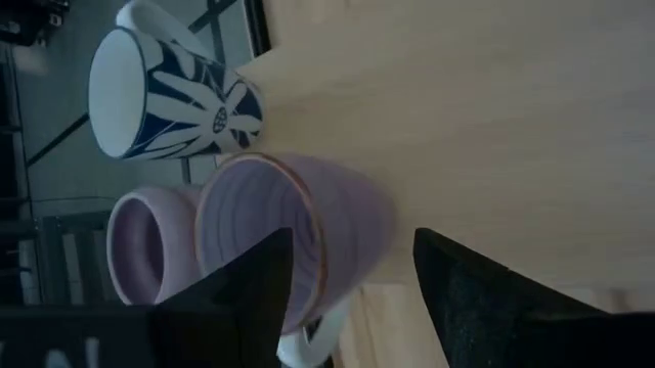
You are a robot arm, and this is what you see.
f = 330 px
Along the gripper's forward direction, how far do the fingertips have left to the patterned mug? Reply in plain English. Along the gripper's pointing direction, the patterned mug lies ahead of the fingertips by 10.7 centimetres.
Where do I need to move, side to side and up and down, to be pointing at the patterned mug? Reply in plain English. Pointing the fingers straight at the patterned mug calls for a shift of 11.0 centimetres to the left and 3.9 centimetres up.
